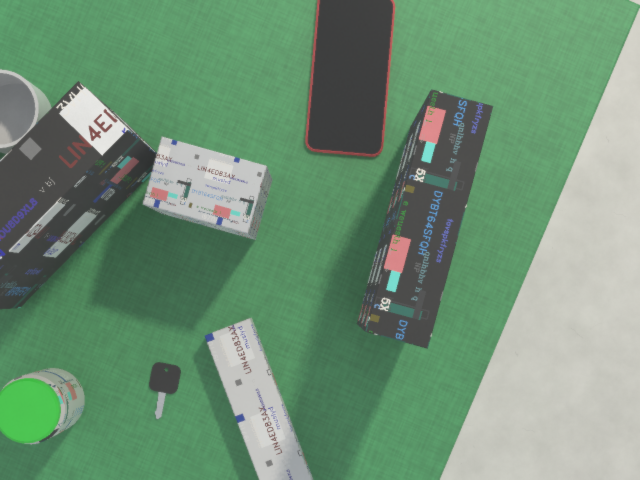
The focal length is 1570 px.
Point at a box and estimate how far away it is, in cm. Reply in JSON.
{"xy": [208, 188], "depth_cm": 132.7}
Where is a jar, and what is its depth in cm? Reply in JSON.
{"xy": [40, 405], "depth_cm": 134.6}
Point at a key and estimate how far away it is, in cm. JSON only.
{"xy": [164, 382], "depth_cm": 148.3}
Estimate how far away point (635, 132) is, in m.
2.19
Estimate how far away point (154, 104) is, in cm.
149.5
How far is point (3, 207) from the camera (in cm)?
120.8
